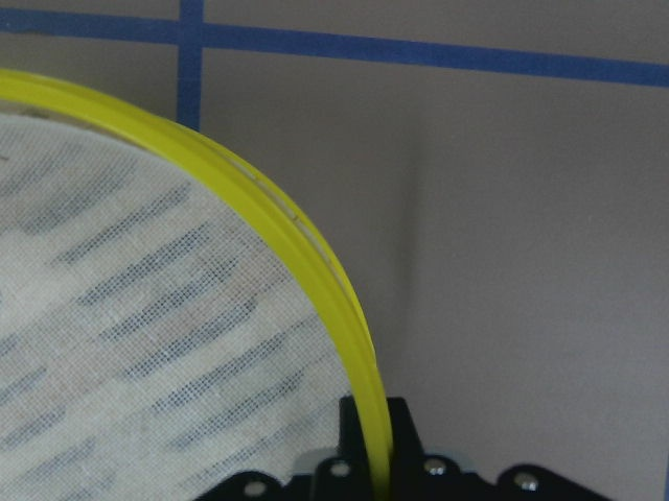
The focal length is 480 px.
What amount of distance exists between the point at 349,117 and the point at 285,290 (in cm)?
9.2

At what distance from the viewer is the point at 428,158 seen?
210 mm

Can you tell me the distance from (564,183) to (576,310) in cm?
5.8

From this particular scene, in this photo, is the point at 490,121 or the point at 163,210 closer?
the point at 163,210

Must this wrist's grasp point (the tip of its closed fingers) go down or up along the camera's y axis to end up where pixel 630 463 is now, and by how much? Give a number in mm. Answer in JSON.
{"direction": "down", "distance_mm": 43}

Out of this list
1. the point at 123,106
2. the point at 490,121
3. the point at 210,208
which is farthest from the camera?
the point at 490,121

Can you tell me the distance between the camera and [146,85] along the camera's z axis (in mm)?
203

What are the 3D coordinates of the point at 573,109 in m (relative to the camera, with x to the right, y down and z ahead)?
(0.101, -0.060, 0.210)

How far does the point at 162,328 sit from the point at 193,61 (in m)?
0.115

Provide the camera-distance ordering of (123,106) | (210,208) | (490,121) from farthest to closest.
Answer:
1. (490,121)
2. (210,208)
3. (123,106)

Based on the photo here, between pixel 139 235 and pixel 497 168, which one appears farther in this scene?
pixel 497 168

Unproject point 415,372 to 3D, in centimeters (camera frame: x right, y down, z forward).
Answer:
(3.4, 5.7, 21.9)

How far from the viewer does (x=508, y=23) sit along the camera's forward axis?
0.206m

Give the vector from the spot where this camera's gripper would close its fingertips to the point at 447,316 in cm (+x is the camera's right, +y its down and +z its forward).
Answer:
(3.7, -2.9, 5.7)

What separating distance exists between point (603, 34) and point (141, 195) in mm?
199

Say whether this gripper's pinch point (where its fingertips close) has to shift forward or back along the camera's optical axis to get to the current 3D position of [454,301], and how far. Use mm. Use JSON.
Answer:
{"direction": "forward", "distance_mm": 57}

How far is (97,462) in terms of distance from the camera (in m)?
0.162

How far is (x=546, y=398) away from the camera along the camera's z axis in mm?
223

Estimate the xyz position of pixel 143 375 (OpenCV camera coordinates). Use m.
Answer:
(-0.065, 0.042, 0.158)

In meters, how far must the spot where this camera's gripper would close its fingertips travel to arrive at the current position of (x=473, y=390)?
0.079

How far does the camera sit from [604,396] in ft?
0.733

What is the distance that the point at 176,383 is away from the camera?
0.158 m

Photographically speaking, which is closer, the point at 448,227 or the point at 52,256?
the point at 52,256

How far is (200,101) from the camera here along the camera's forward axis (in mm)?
204

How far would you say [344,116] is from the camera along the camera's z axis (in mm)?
207
